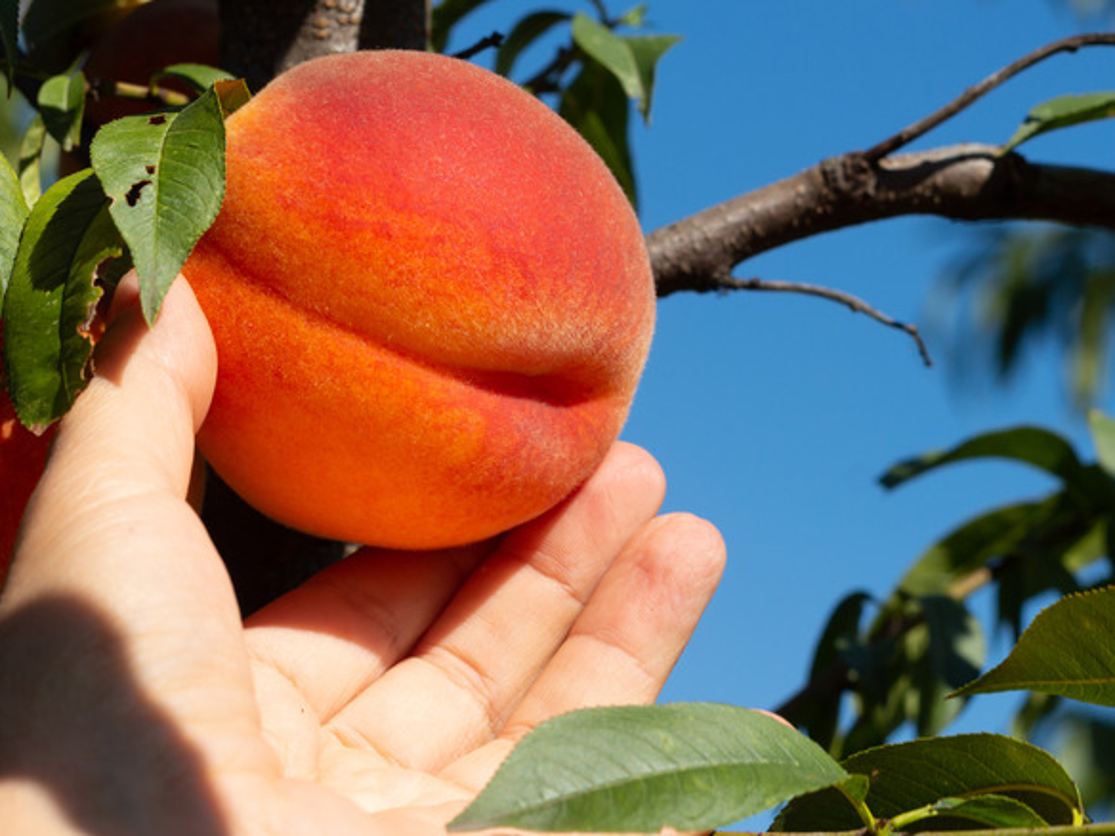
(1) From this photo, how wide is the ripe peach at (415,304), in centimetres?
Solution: I'd put it at 7.8 cm.
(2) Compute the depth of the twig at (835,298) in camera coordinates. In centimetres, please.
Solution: Maybe 39.7 cm.
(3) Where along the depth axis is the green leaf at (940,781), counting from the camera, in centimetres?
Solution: It's 27.0 cm away.
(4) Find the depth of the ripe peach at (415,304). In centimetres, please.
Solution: 28.5 cm or so.
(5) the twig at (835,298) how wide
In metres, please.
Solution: I'd put it at 0.002 m.
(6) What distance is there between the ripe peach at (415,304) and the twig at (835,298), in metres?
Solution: Around 0.145 m.
